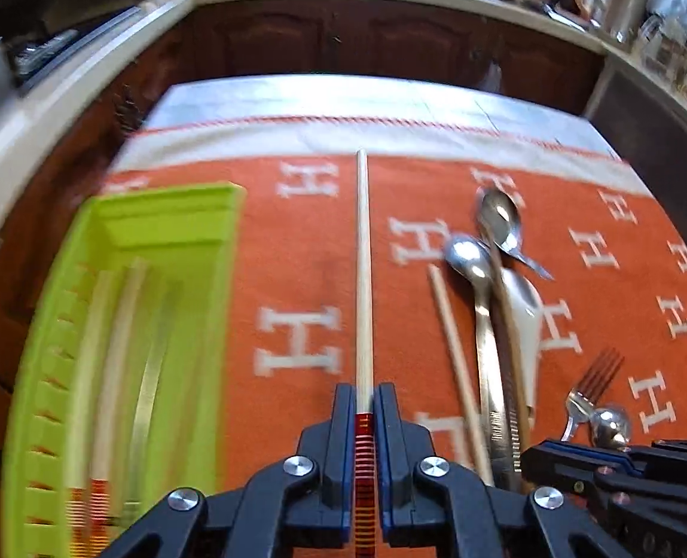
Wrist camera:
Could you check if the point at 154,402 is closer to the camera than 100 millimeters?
No.
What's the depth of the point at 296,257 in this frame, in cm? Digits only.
25.0
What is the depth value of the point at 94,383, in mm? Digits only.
180
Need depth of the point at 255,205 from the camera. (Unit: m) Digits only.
0.279
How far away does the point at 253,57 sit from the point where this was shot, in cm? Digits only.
74.2
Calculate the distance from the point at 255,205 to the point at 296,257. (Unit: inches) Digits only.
2.5
